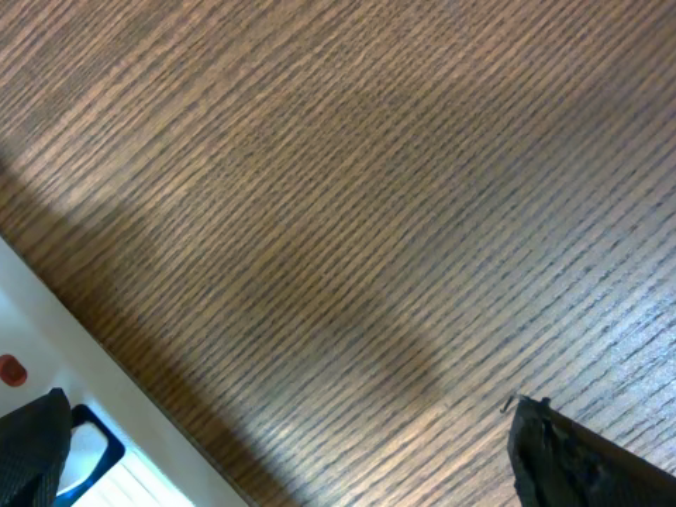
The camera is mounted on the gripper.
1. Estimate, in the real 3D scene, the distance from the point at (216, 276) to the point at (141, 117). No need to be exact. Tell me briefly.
Roughly 0.04 m in a straight line.
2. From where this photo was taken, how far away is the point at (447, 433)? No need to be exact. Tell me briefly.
Maybe 0.12 m.
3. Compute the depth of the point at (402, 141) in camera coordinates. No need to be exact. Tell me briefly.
Roughly 0.11 m.
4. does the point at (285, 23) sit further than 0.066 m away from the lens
Yep
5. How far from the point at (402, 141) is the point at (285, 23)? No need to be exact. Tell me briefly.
Somewhere around 0.04 m.
